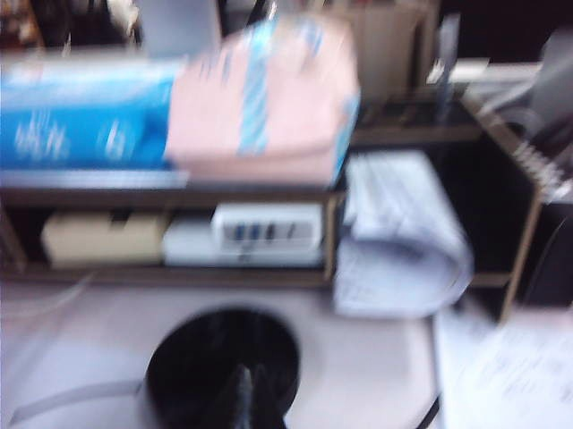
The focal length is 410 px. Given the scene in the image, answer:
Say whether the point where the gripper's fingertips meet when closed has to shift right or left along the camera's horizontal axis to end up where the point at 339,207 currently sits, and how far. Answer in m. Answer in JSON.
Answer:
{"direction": "right", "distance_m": 0.042}

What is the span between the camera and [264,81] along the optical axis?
0.260 meters

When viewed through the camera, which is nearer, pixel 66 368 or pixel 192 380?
pixel 192 380

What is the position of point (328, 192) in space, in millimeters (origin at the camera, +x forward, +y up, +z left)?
(272, 14, -24)

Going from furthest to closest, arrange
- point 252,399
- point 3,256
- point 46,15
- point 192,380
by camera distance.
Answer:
point 46,15
point 3,256
point 192,380
point 252,399

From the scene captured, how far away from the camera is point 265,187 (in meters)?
0.275

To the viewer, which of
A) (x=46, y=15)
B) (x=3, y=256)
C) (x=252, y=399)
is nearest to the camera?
(x=252, y=399)

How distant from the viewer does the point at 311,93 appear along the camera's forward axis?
0.814ft

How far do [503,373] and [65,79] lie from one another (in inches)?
15.87

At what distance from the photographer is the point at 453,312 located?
1.048 feet

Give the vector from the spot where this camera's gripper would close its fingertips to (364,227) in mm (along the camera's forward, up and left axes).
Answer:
(149, 29, -53)

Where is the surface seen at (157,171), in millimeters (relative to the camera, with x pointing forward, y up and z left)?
(289, 30, 95)

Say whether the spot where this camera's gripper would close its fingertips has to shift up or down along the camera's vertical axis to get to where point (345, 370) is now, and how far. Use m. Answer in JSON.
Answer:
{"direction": "down", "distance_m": 0.072}

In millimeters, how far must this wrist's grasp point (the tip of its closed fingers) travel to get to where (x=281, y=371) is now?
188

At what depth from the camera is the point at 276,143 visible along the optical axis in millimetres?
247

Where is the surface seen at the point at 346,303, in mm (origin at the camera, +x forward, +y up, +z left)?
(272, -60, -36)

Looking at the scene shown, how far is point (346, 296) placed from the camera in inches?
10.68

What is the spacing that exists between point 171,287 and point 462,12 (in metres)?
0.578

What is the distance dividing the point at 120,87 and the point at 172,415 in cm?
24.1

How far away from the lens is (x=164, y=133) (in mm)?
283

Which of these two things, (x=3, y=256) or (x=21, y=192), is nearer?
(x=21, y=192)

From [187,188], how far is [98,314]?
150mm

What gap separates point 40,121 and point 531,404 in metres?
0.370

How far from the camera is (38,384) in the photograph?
0.933 feet

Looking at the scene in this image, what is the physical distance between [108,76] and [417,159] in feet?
0.904

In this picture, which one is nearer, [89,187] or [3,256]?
[89,187]

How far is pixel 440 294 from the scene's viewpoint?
0.260m
